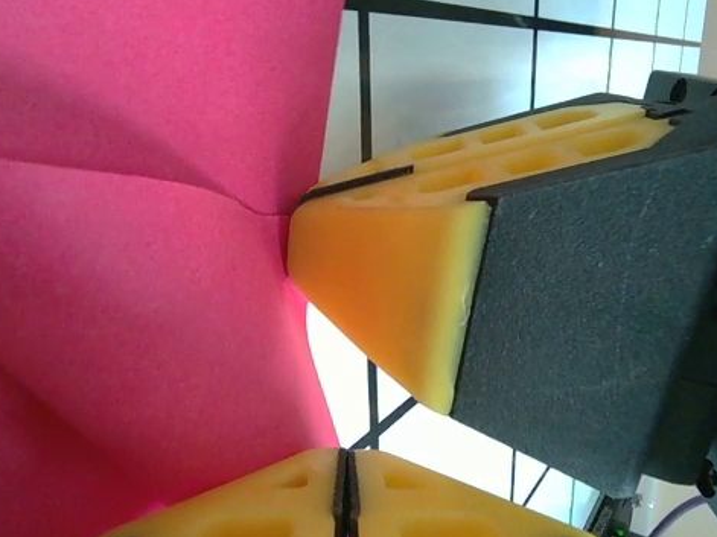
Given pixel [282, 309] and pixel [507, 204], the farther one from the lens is pixel [282, 309].
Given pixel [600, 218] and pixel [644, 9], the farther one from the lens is pixel [644, 9].
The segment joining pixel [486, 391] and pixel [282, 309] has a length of 1.5 inches.
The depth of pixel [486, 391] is 3.7 inches.
